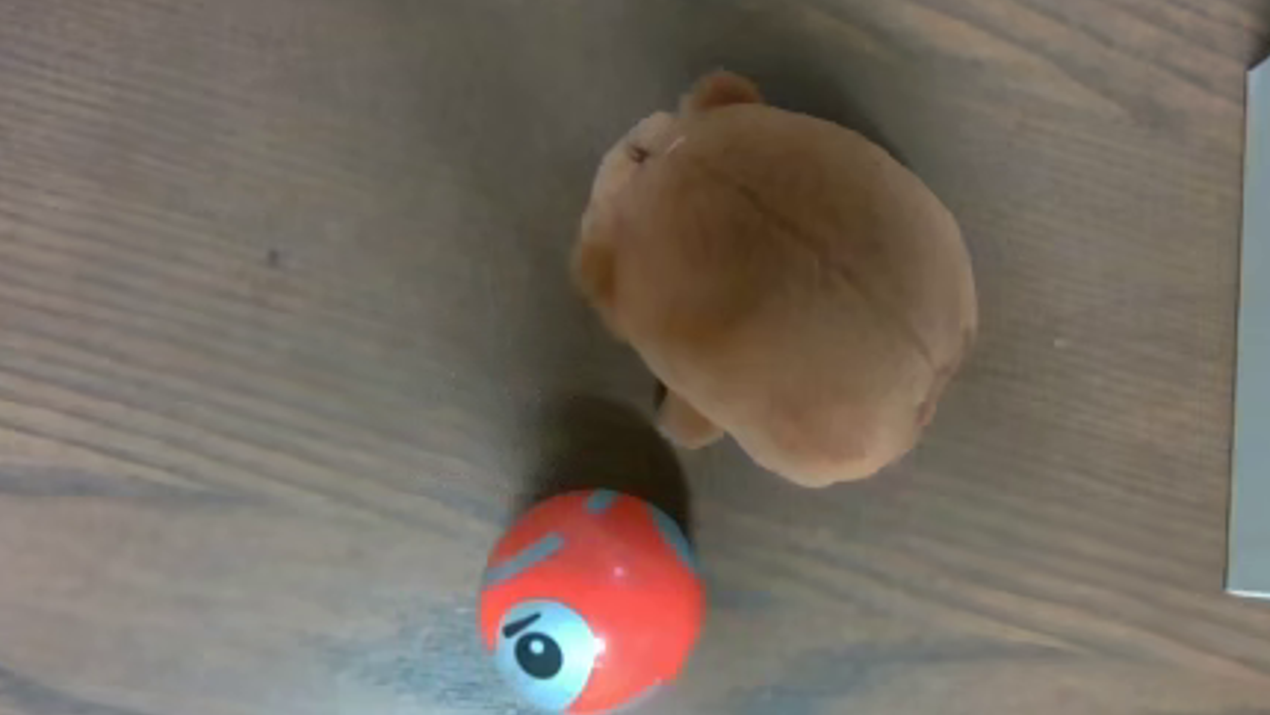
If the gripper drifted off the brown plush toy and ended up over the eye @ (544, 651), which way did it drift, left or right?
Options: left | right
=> left
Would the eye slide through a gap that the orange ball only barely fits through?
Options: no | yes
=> yes
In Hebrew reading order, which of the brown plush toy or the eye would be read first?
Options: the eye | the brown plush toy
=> the brown plush toy
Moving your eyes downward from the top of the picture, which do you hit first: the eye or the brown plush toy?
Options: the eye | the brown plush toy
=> the brown plush toy
